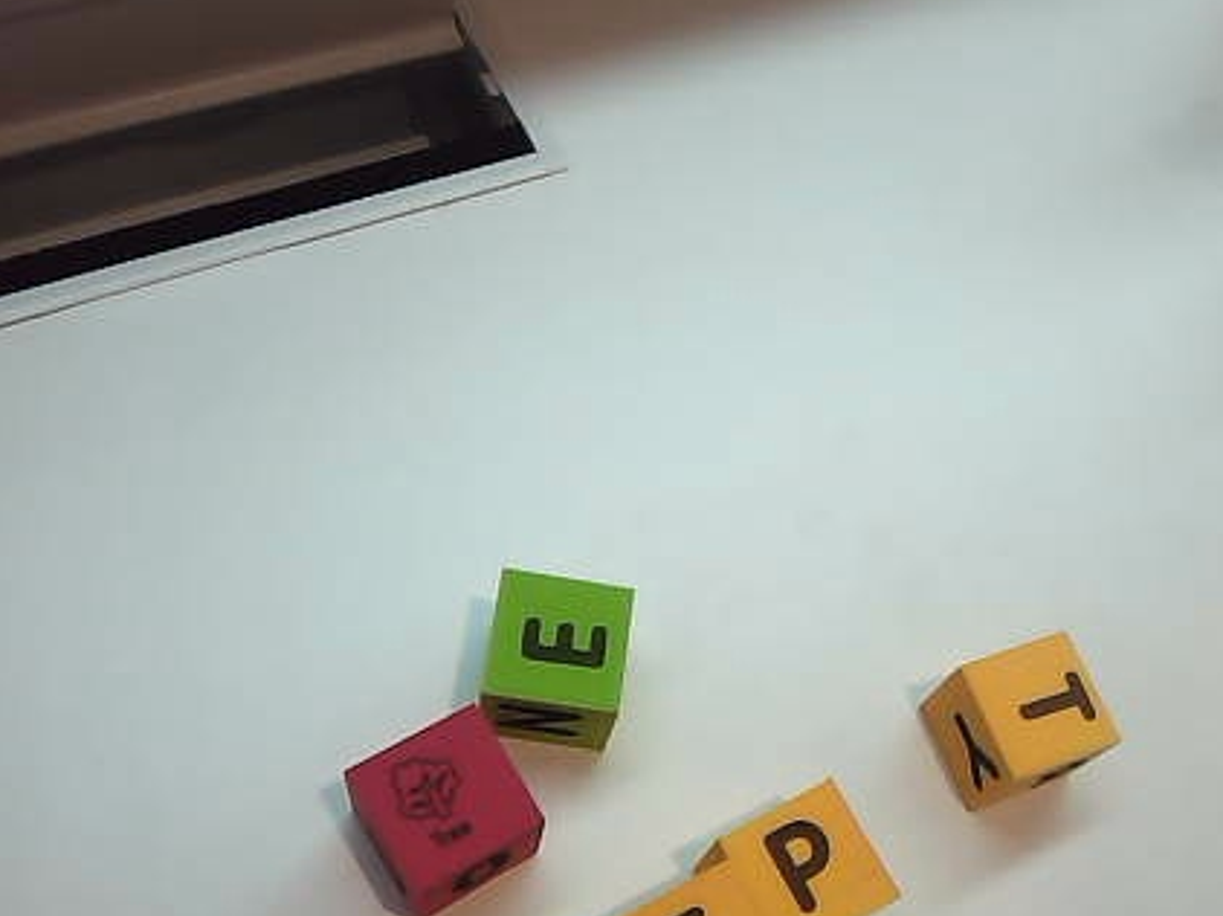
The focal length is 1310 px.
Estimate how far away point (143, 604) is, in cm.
51.0
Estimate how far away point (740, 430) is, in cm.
60.1
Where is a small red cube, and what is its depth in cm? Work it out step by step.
Location: (444, 807)
Opposite edges: (370, 853), (517, 771)
Span in the image = √((517 - 370)² + (853 - 771)²) = 168 px
Actual span ≈ 5.8 cm
Distance = focal length × actual span / span in the image = 1310 × 5.8 / 168 = 45.2 cm
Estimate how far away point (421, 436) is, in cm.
56.5
